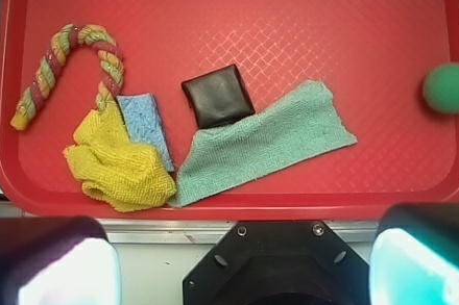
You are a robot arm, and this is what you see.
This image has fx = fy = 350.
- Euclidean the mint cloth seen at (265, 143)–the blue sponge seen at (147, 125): 99 mm
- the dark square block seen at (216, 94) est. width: 46 mm
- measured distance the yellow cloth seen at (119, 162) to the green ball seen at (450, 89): 273 mm
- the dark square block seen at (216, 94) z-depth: 286 mm
